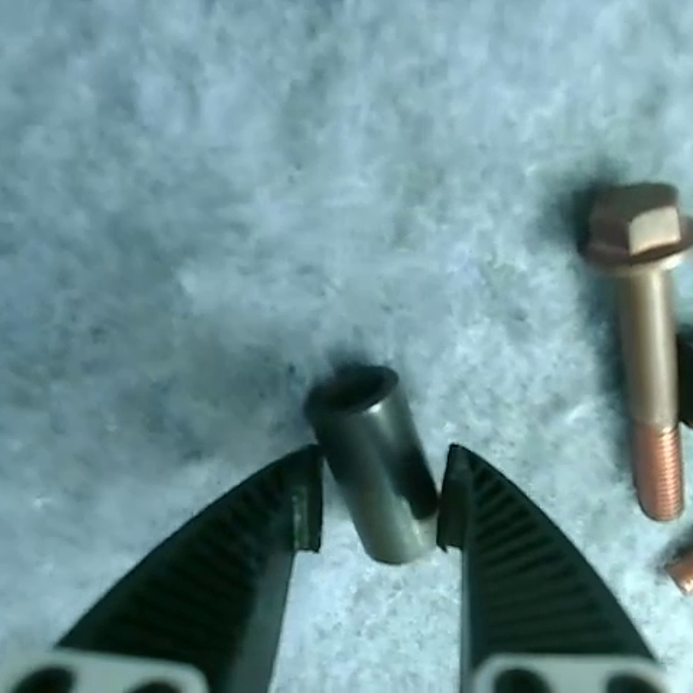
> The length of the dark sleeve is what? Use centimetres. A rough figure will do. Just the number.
4
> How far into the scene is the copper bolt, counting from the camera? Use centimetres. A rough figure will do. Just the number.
13
